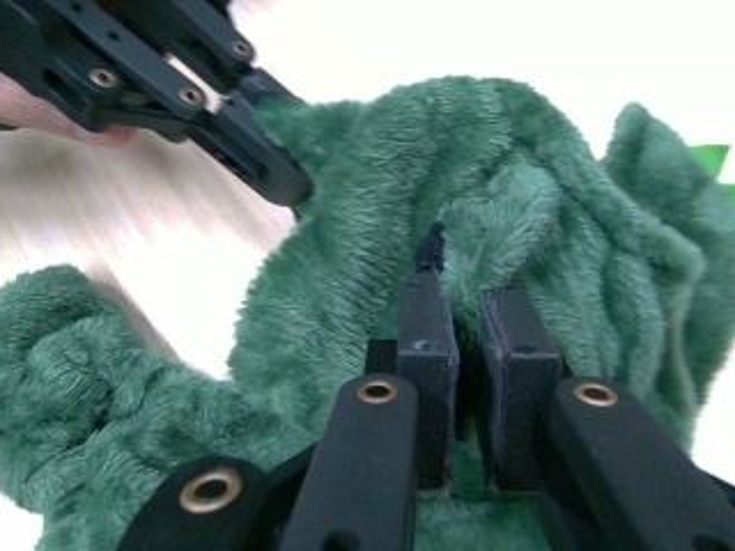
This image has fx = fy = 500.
point (382, 58) vs point (412, 292) nearer ... Point (412, 292).
more distant of point (173, 138) / point (403, 363) ... Point (173, 138).
front-most of point (53, 253), point (490, 425) ... Point (490, 425).
distance from camera to point (527, 448) ... 7.4 cm.
